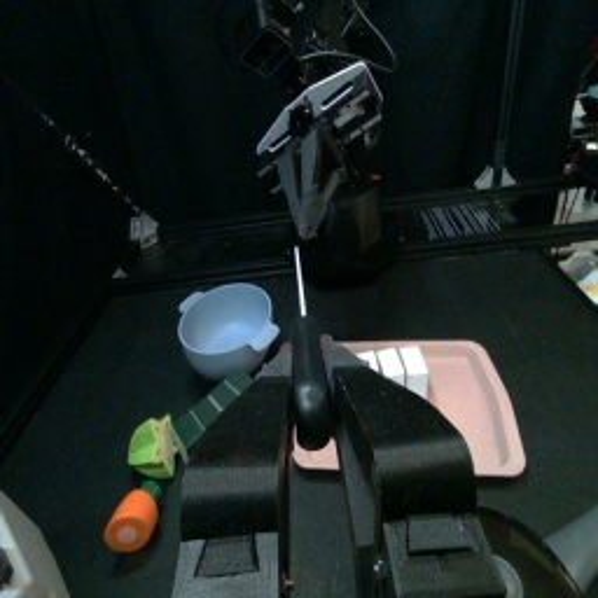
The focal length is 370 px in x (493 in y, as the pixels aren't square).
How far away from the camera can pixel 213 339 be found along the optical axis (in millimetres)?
499

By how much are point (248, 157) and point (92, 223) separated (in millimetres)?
312

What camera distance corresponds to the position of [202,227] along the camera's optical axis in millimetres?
786

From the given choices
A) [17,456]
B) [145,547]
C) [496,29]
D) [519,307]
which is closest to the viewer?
[145,547]

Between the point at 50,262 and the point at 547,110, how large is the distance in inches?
35.49

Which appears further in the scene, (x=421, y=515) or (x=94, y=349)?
(x=94, y=349)

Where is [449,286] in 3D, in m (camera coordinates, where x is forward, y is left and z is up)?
(0.539, -0.221, 0.017)

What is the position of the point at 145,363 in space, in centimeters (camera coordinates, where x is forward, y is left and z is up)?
(49.9, 21.0, -6.4)

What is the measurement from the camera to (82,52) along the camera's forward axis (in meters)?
0.649

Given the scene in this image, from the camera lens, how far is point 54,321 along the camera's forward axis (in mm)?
541

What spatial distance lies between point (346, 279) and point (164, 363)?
282mm

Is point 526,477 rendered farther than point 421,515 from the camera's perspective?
Yes

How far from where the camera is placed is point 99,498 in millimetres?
361

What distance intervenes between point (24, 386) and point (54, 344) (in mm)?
71

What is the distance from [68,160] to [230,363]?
0.419m

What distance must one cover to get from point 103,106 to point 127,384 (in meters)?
0.450

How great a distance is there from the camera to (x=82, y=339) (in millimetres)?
556

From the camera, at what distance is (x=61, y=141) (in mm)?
583

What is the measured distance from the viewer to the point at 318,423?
0.341 feet

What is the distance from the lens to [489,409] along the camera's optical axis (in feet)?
1.225

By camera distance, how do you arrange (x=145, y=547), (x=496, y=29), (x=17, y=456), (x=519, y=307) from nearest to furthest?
(x=145, y=547) → (x=17, y=456) → (x=519, y=307) → (x=496, y=29)

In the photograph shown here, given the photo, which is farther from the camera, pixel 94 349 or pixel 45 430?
pixel 94 349

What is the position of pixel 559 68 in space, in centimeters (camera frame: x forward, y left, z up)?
(67.7, -48.5, 32.5)
